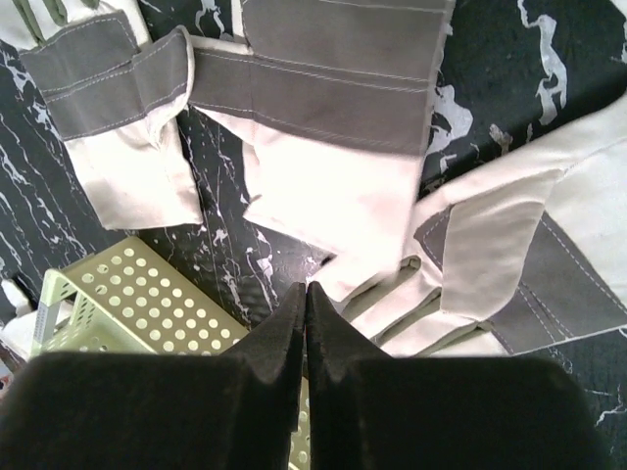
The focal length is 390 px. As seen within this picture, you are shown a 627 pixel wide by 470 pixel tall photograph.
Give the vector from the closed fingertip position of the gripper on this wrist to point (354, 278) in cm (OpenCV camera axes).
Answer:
(3.2, 1.0, 13.8)

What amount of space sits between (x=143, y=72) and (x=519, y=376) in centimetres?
29.9

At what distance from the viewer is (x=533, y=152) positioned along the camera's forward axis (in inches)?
7.76

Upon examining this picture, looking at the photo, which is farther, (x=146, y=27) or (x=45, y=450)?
(x=146, y=27)

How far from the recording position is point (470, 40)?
0.198 m

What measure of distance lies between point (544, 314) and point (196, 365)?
0.267 meters

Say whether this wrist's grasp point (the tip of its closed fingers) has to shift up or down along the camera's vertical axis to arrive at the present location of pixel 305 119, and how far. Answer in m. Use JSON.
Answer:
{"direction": "up", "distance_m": 0.092}

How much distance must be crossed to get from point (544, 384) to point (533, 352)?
0.913 ft

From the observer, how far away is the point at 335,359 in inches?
2.91

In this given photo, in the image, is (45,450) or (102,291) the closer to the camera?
(45,450)

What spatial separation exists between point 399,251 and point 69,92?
0.287 meters

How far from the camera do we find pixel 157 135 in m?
0.291

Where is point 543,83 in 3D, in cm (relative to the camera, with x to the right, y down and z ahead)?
(11.7, -8.0, 19.5)

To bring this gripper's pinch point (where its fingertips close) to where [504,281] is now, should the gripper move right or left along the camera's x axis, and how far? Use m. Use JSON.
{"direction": "right", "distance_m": 0.101}

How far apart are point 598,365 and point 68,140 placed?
17.72 inches

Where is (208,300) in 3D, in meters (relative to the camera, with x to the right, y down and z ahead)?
(-0.103, 0.059, 0.375)

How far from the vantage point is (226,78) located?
0.247m

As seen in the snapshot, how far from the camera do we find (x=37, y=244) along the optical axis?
0.465m

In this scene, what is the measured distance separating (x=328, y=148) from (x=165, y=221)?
175mm

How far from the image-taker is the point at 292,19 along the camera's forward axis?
21.2cm

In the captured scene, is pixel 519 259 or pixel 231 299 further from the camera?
pixel 231 299

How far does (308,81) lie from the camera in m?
0.224

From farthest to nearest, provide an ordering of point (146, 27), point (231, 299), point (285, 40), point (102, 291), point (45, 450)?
point (231, 299), point (102, 291), point (146, 27), point (285, 40), point (45, 450)

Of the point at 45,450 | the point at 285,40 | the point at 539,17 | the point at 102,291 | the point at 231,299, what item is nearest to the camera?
the point at 45,450

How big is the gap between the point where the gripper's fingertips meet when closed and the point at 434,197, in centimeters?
12.4

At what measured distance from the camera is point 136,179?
324mm

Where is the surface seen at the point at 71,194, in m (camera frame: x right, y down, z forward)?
(-0.251, -0.046, 0.392)
